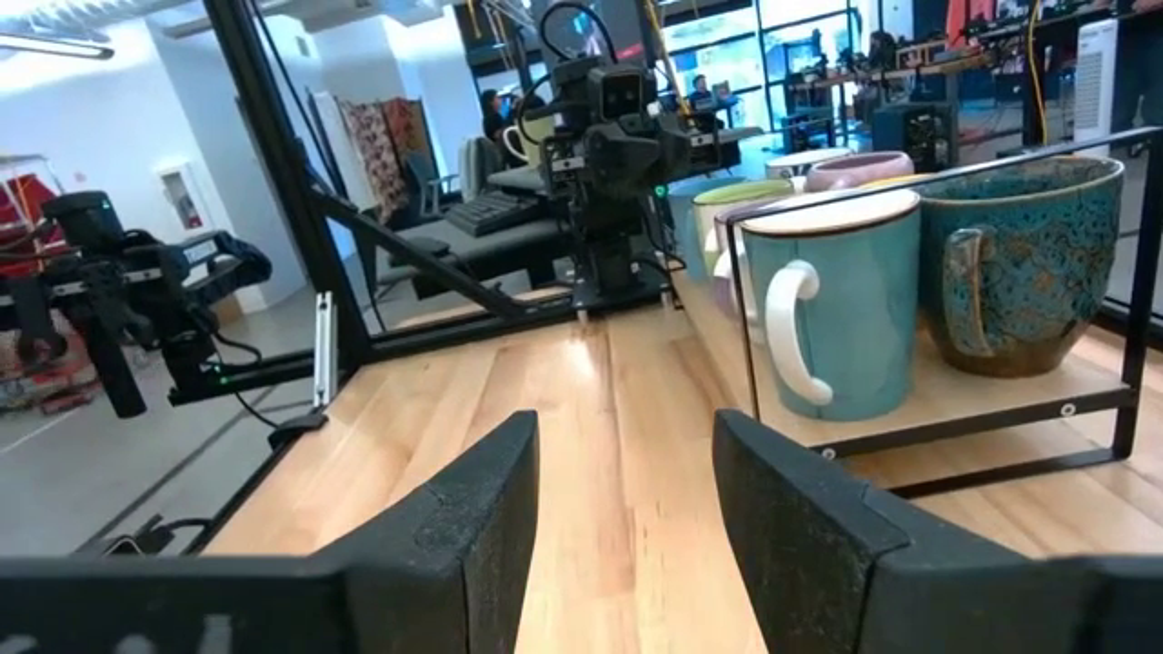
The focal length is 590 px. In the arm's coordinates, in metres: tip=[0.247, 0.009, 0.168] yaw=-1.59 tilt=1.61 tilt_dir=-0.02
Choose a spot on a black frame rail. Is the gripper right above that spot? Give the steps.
Black frame rail: at (1116, 400)
Where the gripper would land: below the picture
Error right in the picture: about 0.253 m
Error up in the picture: about 0.189 m
Picture right, in the arm's axes = (cos(yaw), sin(yaw)) = (cos(-1.59), sin(-1.59)) = (-0.019, -1.000)
Picture up, in the arm's axes = (-sin(yaw), cos(yaw)) = (1.000, -0.019)
Move = error right * picture right + error up * picture up = 0.253 * (-0.019, -1.000) + 0.189 * (1.000, -0.019) = (0.184, -0.257) m
Goal = tip + move = (0.247, 0.009) + (0.184, -0.257) = (0.431, -0.248) m
Distance to move = sqrt(0.184^2 + (-0.257)^2) = 0.316 m
Lined up (within 0.02 m)? 0.316 >= 0.02, so no
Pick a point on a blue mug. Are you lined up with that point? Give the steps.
Blue mug: at (833, 253)
Where the gripper would land: below the picture
Error right in the picture: about 0.115 m
Error up in the picture: about 0.199 m
Picture right, in the arm's axes = (cos(yaw), sin(yaw)) = (cos(-1.59), sin(-1.59)) = (-0.019, -1.000)
Picture up, in the arm's axes = (-sin(yaw), cos(yaw)) = (1.000, -0.019)
Move = error right * picture right + error up * picture up = 0.115 * (-0.019, -1.000) + 0.199 * (1.000, -0.019) = (0.197, -0.119) m
Goal = tip + move = (0.247, 0.009) + (0.197, -0.119) = (0.444, -0.110) m
Distance to move = sqrt(0.197^2 + (-0.119)^2) = 0.230 m
Lined up (within 0.02 m)? 0.230 >= 0.02, so no
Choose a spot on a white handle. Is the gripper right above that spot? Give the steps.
White handle: at (793, 287)
Where the gripper would land: below the picture
Error right in the picture: about 0.092 m
Error up in the picture: about 0.198 m
Picture right, in the arm's axes = (cos(yaw), sin(yaw)) = (cos(-1.59), sin(-1.59)) = (-0.019, -1.000)
Picture up, in the arm's axes = (-sin(yaw), cos(yaw)) = (1.000, -0.019)
Move = error right * picture right + error up * picture up = 0.092 * (-0.019, -1.000) + 0.198 * (1.000, -0.019) = (0.196, -0.096) m
Goal = tip + move = (0.247, 0.009) + (0.196, -0.096) = (0.443, -0.087) m
Distance to move = sqrt(0.196^2 + (-0.096)^2) = 0.218 m
Lined up (within 0.02 m)? 0.218 >= 0.02, so no
